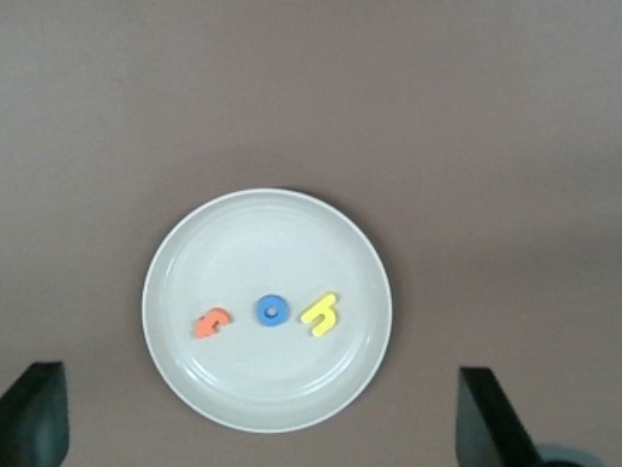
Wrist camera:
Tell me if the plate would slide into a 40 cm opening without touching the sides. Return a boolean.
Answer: true
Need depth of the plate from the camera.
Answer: 54.6 cm
